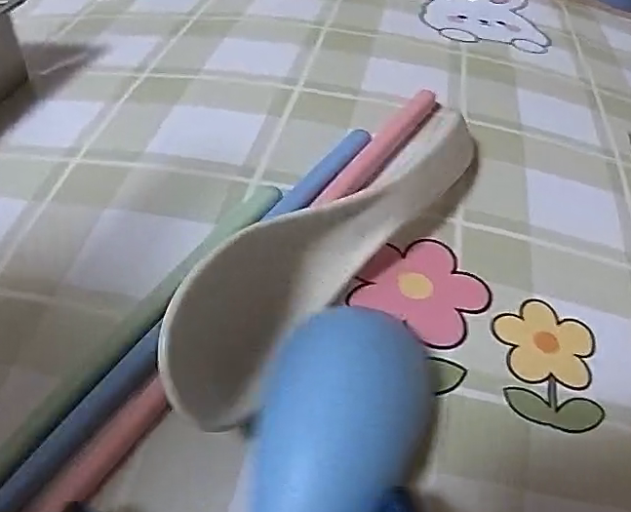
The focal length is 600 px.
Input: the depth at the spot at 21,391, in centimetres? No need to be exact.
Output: 14cm.
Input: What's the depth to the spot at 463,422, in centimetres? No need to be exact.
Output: 14cm.
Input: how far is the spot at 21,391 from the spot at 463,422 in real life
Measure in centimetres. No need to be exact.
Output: 11cm.
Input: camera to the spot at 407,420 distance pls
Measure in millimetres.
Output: 121mm.
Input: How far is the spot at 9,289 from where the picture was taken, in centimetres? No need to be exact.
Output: 16cm.
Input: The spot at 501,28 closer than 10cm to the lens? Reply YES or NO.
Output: NO.
